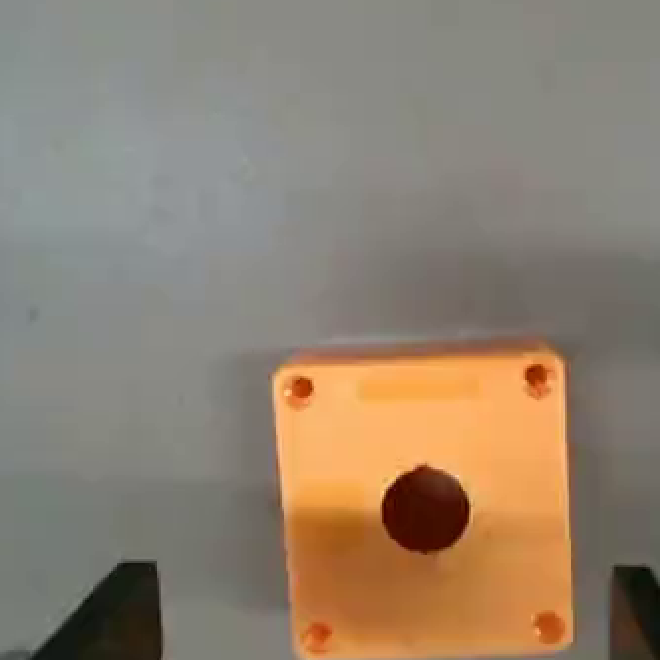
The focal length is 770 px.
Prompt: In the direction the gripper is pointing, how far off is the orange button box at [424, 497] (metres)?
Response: 0.047

